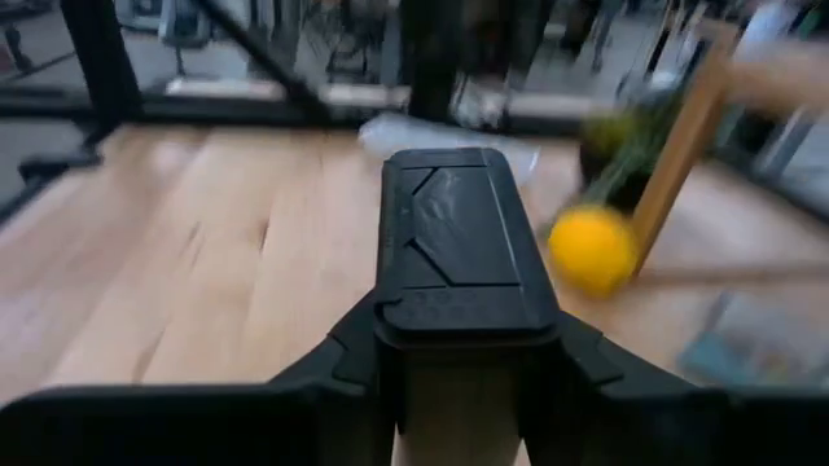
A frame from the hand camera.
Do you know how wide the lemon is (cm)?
6.2 centimetres.
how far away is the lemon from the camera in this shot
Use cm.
28.4 centimetres.
